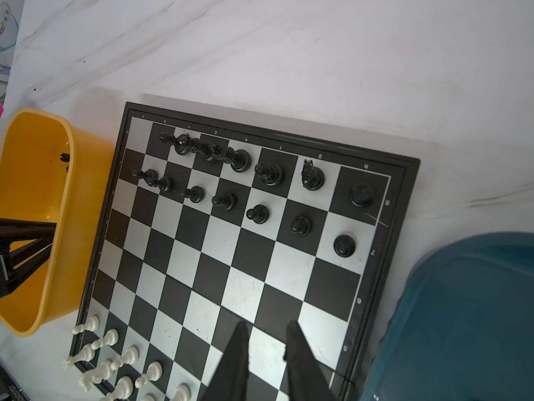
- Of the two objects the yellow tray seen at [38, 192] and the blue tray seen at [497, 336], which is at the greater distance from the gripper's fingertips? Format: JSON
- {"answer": "yellow tray"}
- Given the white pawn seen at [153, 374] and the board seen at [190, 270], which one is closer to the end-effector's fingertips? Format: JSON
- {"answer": "board"}
